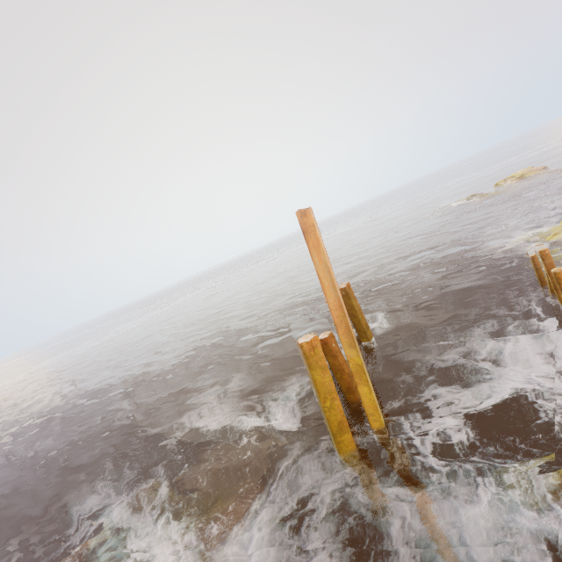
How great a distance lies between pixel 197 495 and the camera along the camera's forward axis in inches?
285

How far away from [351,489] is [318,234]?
5444 millimetres

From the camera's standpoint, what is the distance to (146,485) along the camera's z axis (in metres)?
9.26

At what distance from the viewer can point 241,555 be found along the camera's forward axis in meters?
5.19

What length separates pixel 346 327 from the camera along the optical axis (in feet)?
19.7

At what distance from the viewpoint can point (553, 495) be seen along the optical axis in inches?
158

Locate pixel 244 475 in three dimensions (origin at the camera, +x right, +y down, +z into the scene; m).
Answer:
(-0.95, 5.07, 7.32)

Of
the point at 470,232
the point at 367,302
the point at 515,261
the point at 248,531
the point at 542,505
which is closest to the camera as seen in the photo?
the point at 542,505

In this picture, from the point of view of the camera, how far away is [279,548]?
18.6 feet

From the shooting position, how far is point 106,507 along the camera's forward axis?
8984 millimetres

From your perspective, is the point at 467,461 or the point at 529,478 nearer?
the point at 529,478

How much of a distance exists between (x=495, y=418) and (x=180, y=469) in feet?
29.1

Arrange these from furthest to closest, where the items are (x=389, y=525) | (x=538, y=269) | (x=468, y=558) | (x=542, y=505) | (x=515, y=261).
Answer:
(x=515, y=261) > (x=538, y=269) > (x=389, y=525) > (x=468, y=558) > (x=542, y=505)

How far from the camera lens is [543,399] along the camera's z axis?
6.37 meters

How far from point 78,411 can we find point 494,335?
25.2 metres

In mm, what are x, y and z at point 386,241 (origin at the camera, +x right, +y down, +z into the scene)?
(13109, -4950, 34812)

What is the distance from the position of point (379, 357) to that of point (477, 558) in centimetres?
654

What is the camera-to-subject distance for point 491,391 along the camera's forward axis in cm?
719

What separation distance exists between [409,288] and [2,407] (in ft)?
159

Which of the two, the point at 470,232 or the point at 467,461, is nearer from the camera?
the point at 467,461

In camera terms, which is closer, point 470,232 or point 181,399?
point 181,399

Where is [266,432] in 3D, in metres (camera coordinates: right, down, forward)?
(-0.47, 4.88, 9.05)

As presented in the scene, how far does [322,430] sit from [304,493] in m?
1.93
